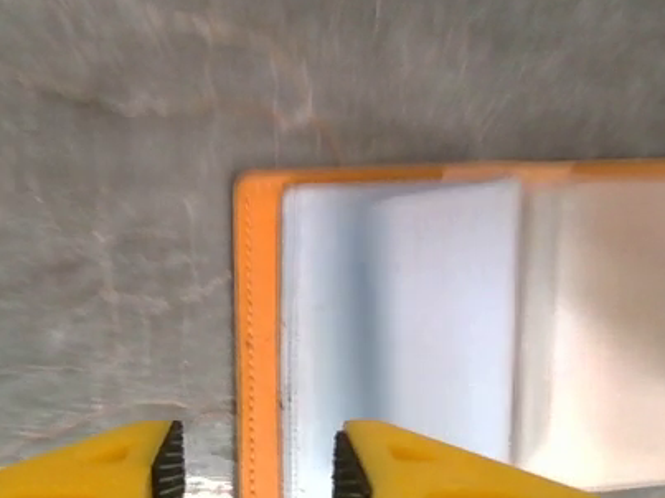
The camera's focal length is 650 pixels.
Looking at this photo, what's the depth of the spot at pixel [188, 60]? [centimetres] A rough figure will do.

16 centimetres.

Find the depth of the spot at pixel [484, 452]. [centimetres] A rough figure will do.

20 centimetres.

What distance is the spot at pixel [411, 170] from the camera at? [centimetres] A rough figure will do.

18 centimetres.

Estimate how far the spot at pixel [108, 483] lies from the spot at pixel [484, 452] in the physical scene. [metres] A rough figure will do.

0.15 metres.

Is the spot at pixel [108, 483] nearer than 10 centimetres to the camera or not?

Yes.

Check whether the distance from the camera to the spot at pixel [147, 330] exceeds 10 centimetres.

Yes.

